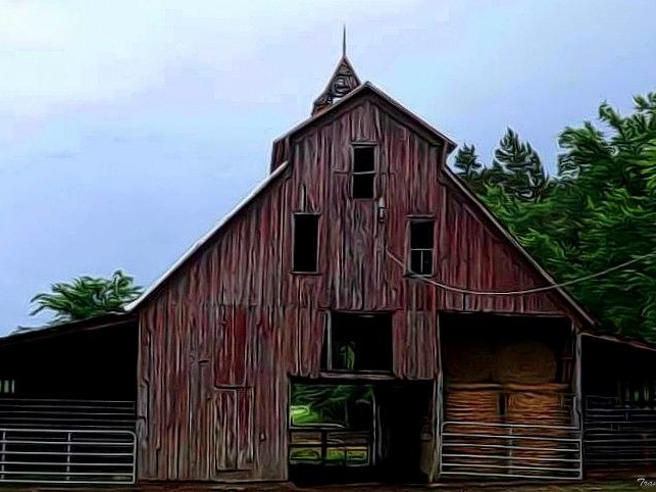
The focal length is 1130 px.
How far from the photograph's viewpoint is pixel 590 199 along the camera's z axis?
1833 inches

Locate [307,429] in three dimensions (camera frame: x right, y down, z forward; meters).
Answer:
(-0.58, 5.19, 32.03)

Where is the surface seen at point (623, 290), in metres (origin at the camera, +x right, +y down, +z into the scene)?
(10.46, 1.57, 39.97)

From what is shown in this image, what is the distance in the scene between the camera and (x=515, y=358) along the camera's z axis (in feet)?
92.0

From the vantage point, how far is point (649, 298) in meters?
34.7

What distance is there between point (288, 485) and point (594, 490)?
683 cm

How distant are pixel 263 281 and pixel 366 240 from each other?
8.67ft

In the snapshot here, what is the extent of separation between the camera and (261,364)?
26.4m

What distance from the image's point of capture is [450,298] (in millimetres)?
26928

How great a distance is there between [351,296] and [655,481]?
333 inches

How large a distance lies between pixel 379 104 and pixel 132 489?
34.9 feet

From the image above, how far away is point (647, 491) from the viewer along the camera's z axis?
2477cm

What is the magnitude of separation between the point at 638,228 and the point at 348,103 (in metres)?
16.1

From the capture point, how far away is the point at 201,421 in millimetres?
26009

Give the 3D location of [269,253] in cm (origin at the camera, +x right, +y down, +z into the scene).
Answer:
(-137, 18, 2672)

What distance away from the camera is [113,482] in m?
25.7

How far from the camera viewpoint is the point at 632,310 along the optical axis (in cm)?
3922

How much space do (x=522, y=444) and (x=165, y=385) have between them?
8.62 meters
